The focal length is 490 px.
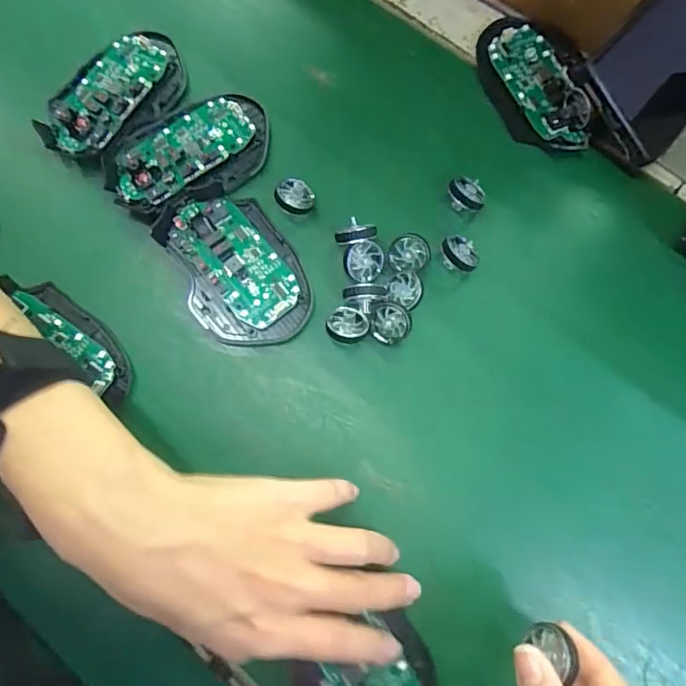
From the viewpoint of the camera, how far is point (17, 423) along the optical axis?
0.203 meters

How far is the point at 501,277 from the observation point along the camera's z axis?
0.320 m

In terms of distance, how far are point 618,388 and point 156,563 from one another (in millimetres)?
280

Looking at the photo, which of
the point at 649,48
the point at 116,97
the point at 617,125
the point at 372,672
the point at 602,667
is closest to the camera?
the point at 602,667

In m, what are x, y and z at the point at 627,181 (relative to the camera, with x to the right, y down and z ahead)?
(0.196, -0.111, 0.336)

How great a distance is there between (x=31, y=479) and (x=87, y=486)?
2.1 centimetres

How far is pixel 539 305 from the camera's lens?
316 millimetres

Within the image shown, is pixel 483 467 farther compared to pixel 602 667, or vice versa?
pixel 483 467

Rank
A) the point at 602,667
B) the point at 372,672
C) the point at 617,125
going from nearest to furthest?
the point at 602,667
the point at 372,672
the point at 617,125

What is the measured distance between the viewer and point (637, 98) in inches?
18.52

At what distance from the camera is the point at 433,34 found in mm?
375

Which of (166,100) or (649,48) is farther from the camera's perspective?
(649,48)

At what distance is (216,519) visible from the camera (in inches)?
8.35

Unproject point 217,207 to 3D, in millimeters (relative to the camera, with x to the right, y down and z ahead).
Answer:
(-82, -89, 319)

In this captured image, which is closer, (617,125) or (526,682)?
(526,682)

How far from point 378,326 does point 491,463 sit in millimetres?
130

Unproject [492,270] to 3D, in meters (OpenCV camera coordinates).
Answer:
(0.098, -0.048, 0.321)

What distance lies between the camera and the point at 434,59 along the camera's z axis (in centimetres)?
37.0

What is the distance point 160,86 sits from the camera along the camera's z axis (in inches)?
14.44

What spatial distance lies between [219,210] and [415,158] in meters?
0.142

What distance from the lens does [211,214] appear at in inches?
12.56

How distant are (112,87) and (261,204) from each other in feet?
0.494

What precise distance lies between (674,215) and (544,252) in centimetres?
9.5
